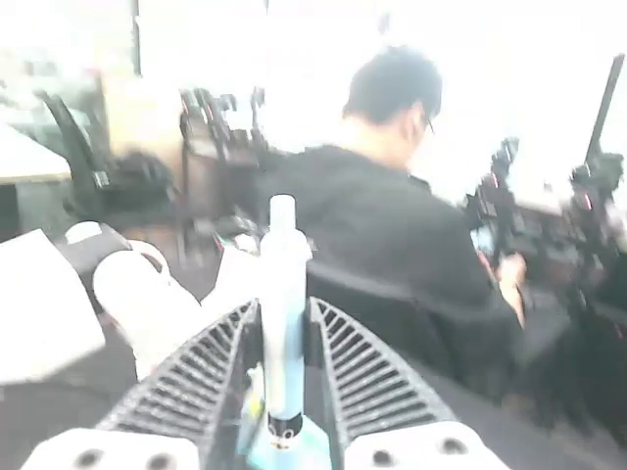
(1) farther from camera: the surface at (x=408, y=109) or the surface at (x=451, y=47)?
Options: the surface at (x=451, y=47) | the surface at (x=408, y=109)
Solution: the surface at (x=451, y=47)
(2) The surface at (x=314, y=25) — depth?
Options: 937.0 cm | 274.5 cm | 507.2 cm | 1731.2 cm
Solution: 274.5 cm
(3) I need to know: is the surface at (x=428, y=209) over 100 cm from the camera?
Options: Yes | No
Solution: No
